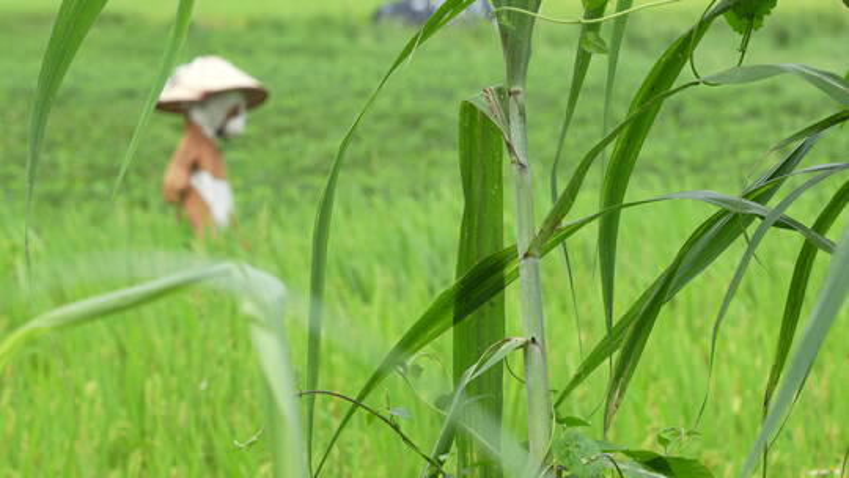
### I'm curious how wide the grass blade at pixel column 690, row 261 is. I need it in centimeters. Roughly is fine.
3 cm

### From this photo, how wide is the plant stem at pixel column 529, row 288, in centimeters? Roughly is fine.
2 cm

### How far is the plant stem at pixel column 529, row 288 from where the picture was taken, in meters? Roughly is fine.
1.88 m

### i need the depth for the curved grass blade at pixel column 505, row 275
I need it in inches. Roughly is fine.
79 in

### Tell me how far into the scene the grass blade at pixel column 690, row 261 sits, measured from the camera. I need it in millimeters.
1986 mm

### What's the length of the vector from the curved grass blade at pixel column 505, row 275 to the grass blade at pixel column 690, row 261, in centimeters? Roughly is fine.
19 cm

